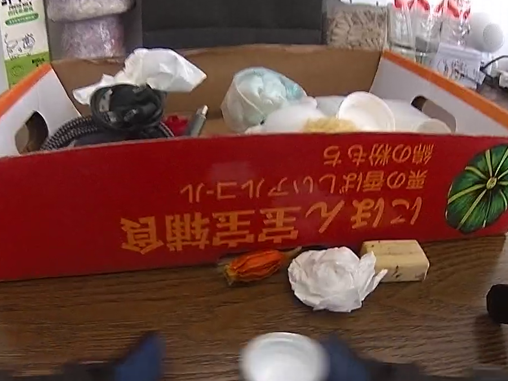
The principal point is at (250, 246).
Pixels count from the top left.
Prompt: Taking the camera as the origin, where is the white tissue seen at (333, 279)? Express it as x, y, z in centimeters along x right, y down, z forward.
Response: 3.9, 1.8, 18.3

